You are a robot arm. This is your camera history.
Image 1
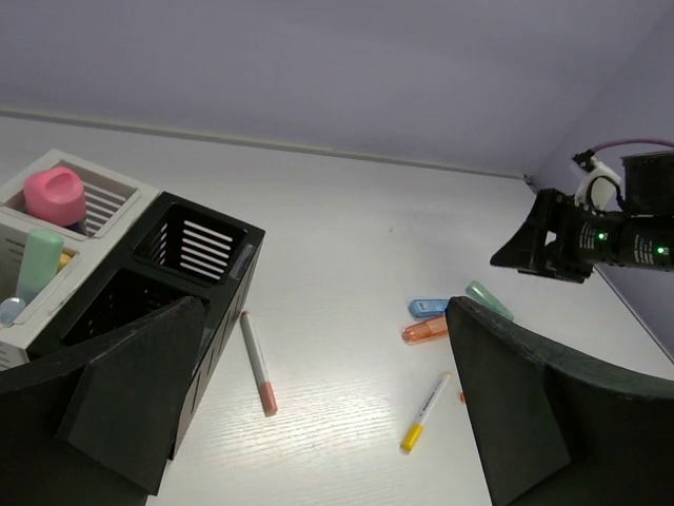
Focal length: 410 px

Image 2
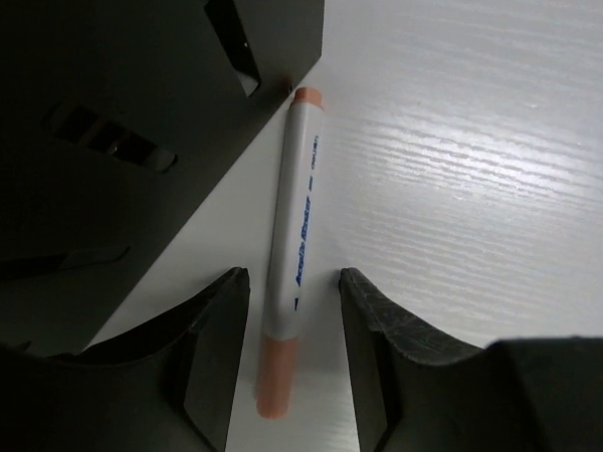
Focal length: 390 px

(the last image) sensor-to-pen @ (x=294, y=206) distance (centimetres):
14.9
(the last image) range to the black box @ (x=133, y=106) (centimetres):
6.9
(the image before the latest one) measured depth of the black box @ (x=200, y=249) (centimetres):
42.2
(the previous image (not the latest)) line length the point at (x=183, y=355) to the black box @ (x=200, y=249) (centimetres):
30.7
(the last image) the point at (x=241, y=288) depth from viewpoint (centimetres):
13.7
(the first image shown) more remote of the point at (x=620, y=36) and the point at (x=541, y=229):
point at (x=620, y=36)
